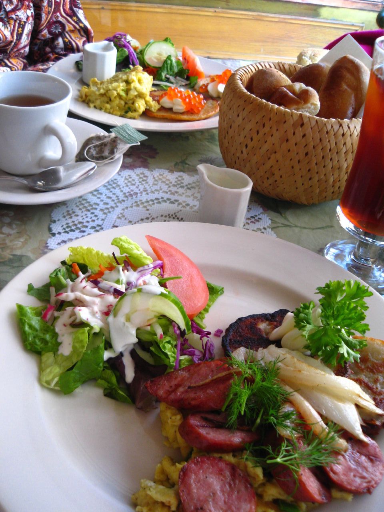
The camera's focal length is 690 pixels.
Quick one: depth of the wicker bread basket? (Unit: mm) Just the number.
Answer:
712
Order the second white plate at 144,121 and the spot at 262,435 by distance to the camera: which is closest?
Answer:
spot at 262,435
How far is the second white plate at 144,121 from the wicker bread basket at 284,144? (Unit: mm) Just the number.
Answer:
234
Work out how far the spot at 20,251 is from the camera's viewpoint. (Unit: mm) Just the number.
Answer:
672
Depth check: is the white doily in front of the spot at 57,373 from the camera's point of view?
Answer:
nope
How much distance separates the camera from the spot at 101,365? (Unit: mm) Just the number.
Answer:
557
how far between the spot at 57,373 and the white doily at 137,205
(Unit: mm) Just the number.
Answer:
262
